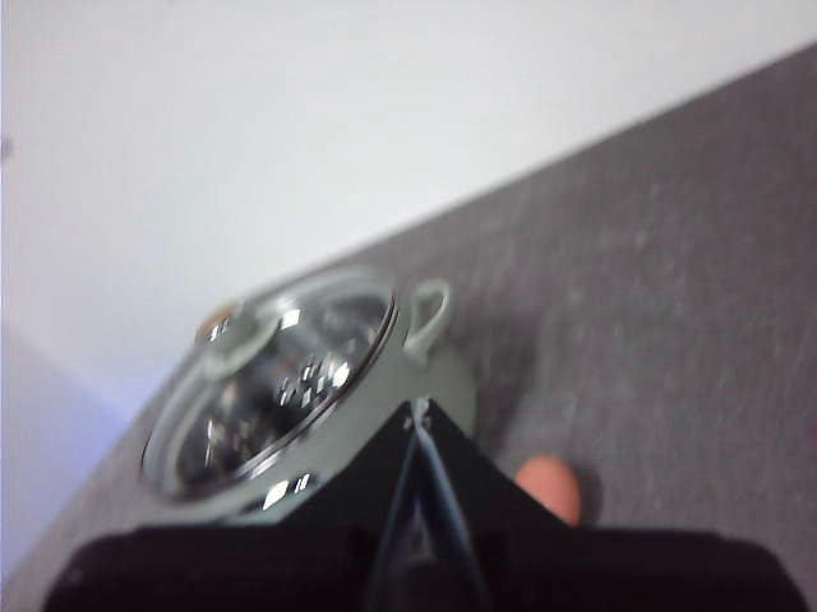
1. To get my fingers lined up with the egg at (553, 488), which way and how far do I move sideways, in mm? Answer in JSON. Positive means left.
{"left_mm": -81}
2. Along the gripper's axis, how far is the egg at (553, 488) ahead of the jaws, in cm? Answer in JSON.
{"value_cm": 16.5}
